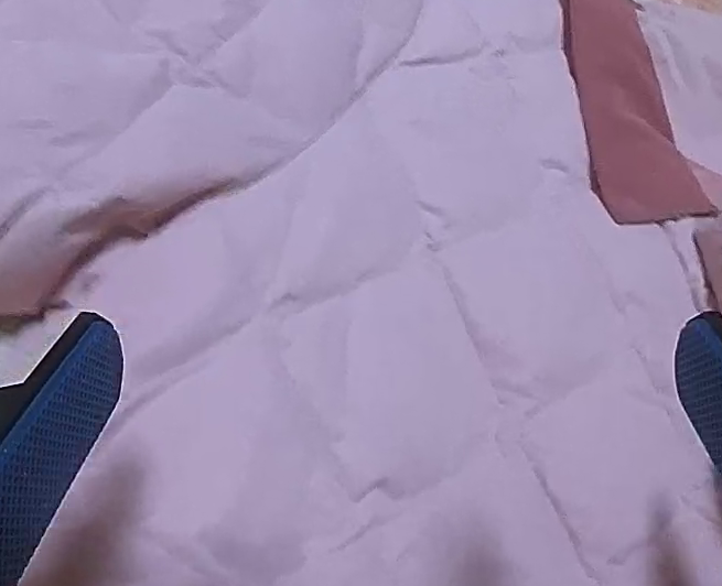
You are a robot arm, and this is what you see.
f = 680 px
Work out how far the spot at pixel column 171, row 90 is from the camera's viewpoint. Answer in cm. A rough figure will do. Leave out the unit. 22
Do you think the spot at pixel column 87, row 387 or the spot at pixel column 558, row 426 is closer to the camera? spot at pixel column 87, row 387
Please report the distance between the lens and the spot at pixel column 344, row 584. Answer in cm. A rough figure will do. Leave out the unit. 19
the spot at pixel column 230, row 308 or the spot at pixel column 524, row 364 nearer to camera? spot at pixel column 230, row 308
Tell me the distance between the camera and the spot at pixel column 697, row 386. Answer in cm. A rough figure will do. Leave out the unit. 11
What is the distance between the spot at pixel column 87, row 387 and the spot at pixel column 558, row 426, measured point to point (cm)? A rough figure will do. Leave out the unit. 18
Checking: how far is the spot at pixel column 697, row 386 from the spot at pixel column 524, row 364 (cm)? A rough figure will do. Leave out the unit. 14
